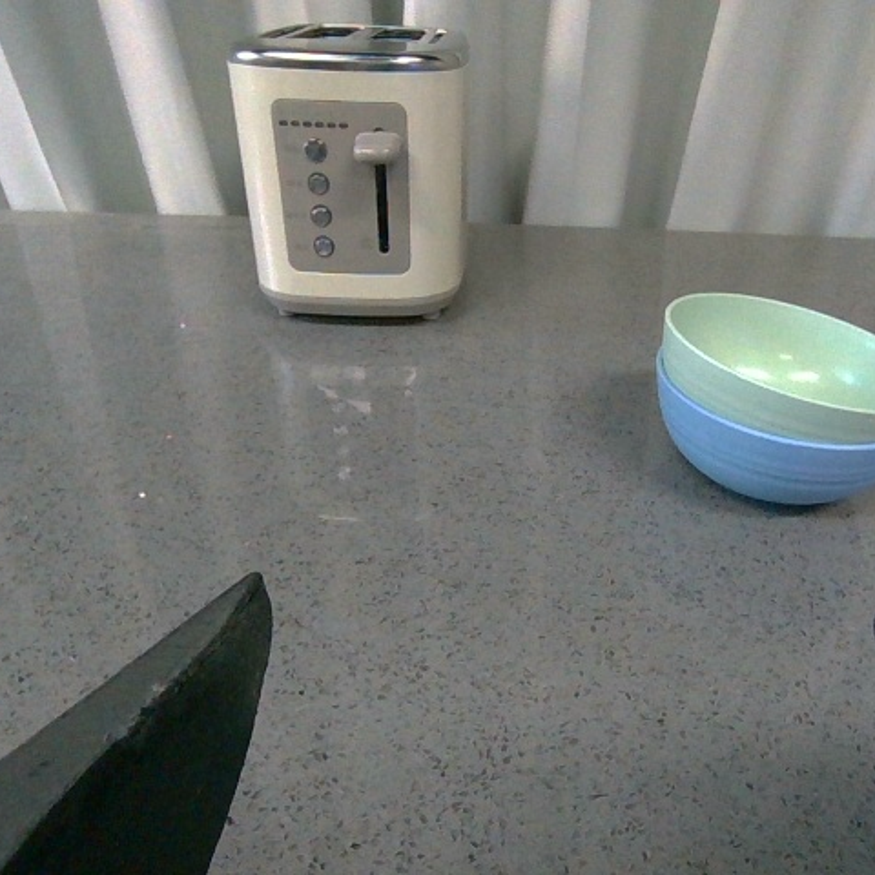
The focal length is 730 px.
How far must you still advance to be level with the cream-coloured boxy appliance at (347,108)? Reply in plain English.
Ignoring sideways offset, the cream-coloured boxy appliance at (347,108) is ahead of the fingertips along the gripper's axis by 41.9cm.
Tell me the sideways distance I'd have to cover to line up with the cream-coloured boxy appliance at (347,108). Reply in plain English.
The off-center distance of the cream-coloured boxy appliance at (347,108) from the gripper centerline is 10.2cm to the left.
